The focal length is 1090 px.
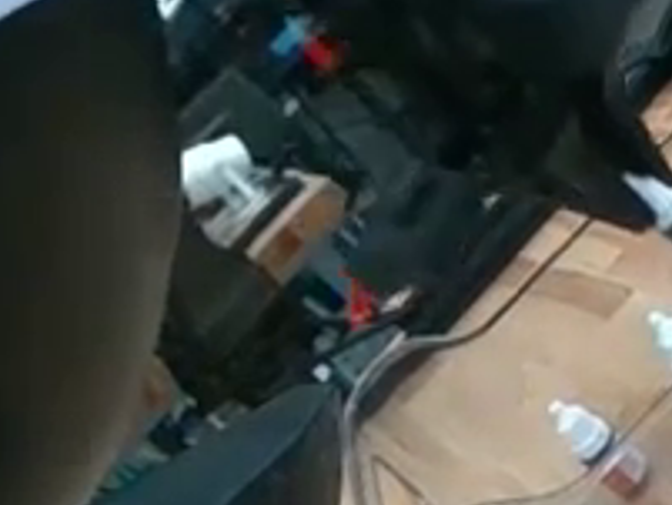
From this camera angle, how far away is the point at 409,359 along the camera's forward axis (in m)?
0.786

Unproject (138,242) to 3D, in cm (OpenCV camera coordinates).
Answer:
(-2.4, -0.1, 14.6)

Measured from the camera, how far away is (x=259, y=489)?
8.4 centimetres

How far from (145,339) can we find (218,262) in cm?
57.9

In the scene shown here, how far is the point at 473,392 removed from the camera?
2.179 feet

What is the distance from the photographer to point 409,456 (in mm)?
674

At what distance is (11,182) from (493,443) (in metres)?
0.490

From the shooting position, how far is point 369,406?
789 mm

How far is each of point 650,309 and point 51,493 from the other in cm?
44.8

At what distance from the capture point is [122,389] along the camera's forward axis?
0.151 m

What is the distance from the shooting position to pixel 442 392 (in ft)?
2.322

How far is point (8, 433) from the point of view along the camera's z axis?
0.135 m

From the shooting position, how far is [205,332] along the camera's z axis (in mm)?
720

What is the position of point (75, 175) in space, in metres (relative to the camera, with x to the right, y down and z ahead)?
(-0.029, -0.009, 0.133)

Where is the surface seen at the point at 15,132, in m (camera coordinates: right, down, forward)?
(-0.033, -0.013, 0.126)
